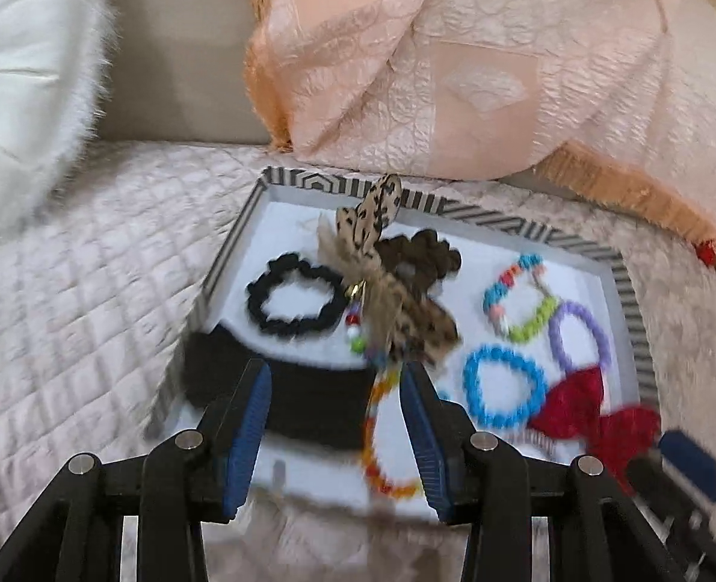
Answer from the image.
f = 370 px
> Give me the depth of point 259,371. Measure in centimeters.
10.7 centimeters
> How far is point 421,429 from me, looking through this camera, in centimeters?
9.2 centimeters
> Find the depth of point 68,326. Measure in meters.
0.223 meters
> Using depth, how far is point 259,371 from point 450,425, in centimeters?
5.7 centimeters
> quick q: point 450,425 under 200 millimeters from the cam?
Yes
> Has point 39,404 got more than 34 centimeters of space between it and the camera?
No
